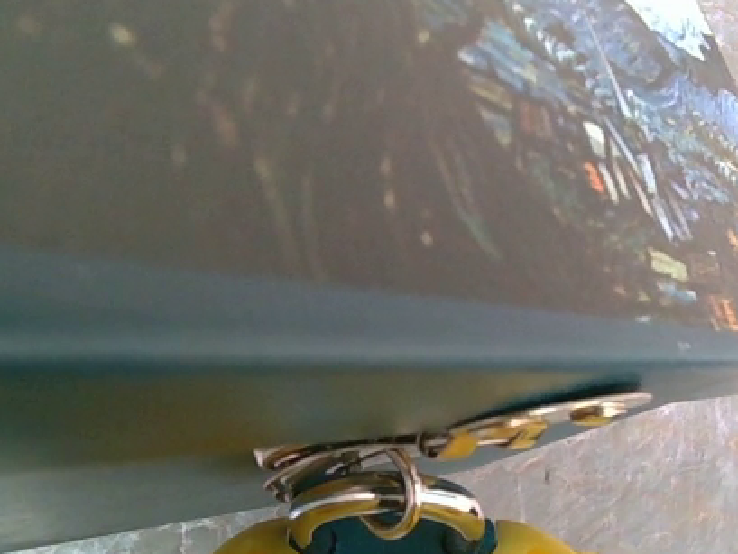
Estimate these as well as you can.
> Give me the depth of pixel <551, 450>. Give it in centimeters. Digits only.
28.2
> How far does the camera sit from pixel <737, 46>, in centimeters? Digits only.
42.7
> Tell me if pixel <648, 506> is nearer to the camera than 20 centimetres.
no
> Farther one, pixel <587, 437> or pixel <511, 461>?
pixel <587, 437>
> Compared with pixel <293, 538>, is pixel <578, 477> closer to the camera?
no
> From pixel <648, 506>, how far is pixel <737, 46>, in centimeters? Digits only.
27.9
